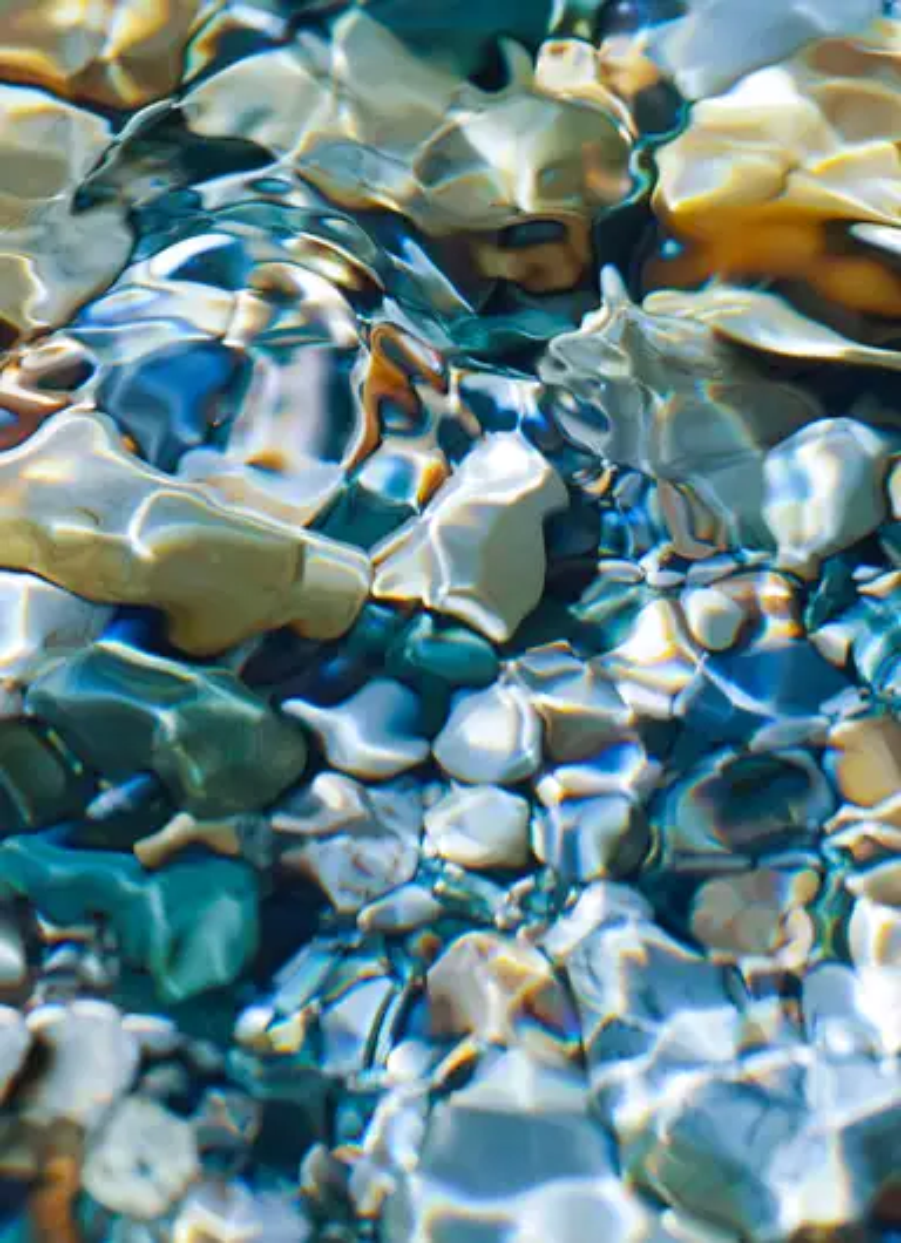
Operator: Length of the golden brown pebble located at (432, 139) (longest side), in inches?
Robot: About 3.9 in
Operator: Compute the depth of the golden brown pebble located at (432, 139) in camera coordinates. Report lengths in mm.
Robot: About 434 mm
